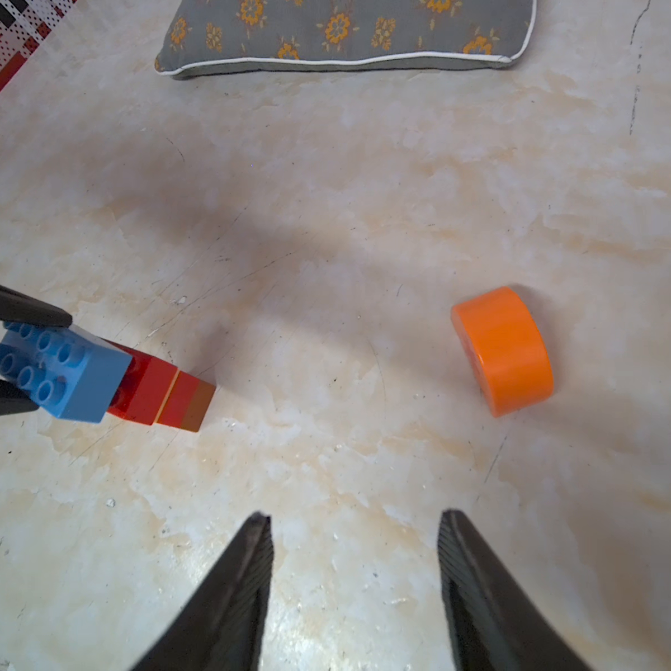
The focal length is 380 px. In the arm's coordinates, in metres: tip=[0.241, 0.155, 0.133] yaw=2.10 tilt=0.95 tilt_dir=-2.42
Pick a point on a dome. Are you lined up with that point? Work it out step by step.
Dome: at (504, 349)
Spot straight below the gripper: (409, 536)
Error right in the picture ≈ 0.057 m
Error up in the picture ≈ 0.080 m
Picture right, in the arm's axes = (cos(yaw), sin(yaw)) = (cos(2.10), sin(2.10)) = (-0.505, 0.863)
Picture up, in the arm's axes = (-sin(yaw), cos(yaw)) = (-0.863, -0.505)
Move = error right · picture right + error up · picture up = 0.057 · (-0.505, 0.863) + 0.080 · (-0.863, -0.505) = (-0.098, 0.009) m
Goal = tip + move = (0.241, 0.155) + (-0.098, 0.009) = (0.143, 0.164) m
Distance to move = √((-0.098)² + 0.009²) = 0.098 m
Lined up (within 0.02 m)? 0.098 ≥ 0.02, so no
